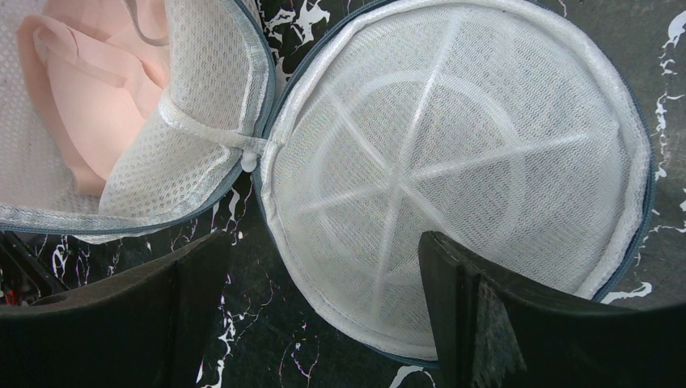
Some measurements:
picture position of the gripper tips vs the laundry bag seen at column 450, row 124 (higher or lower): lower
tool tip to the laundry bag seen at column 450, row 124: 69 millimeters
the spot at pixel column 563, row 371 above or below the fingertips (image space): below
